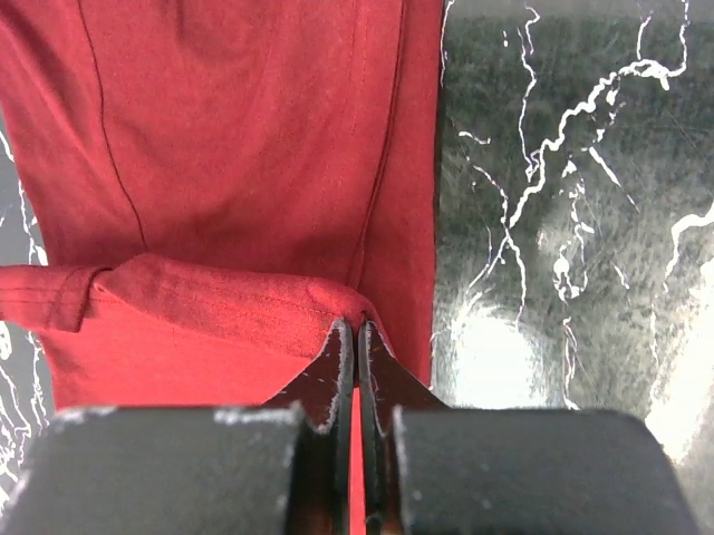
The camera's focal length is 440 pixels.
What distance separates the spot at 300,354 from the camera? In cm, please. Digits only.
17.4
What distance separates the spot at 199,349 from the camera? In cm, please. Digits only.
22.3
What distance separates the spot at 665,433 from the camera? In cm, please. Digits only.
19.7
